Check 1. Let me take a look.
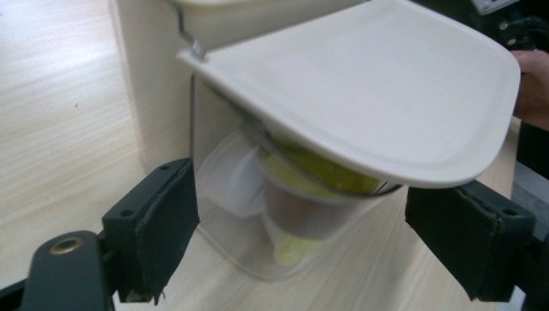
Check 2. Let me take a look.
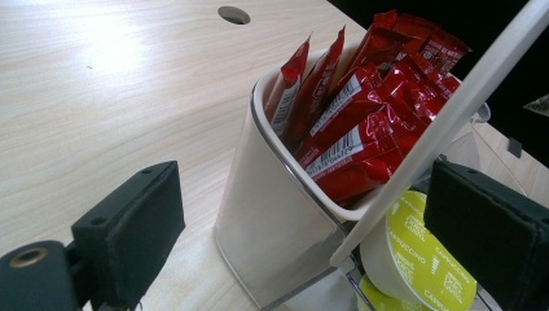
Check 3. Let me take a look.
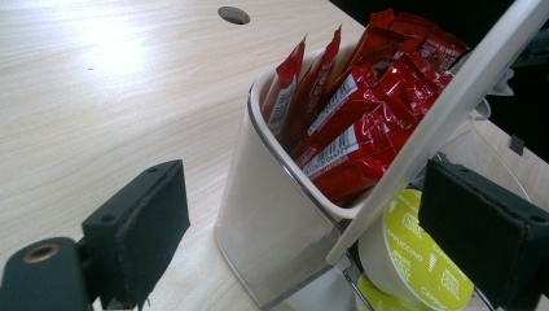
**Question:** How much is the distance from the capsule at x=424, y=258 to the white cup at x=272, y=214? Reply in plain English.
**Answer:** The white cup at x=272, y=214 lies at a distance from the capsule at x=424, y=258 of about 6.8 cm.

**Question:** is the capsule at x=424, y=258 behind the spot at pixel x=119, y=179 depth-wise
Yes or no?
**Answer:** no

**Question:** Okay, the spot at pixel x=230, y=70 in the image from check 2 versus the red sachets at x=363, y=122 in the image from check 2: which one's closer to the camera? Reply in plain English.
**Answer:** In the depth comparison of the spot at pixel x=230, y=70 in the image from check 2 and the red sachets at x=363, y=122 in the image from check 2, the closer one is the red sachets at x=363, y=122 in the image from check 2.

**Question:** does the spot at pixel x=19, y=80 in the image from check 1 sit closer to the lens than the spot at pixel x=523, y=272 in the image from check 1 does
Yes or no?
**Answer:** no

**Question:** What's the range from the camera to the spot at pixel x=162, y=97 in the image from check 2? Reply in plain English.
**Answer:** The spot at pixel x=162, y=97 in the image from check 2 lies at roughly 27.9 cm from the camera.

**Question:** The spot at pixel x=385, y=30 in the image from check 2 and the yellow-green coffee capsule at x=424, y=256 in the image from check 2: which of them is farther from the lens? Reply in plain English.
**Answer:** Seen from the camera, of the spot at pixel x=385, y=30 in the image from check 2 and the yellow-green coffee capsule at x=424, y=256 in the image from check 2 the further one is the spot at pixel x=385, y=30 in the image from check 2.

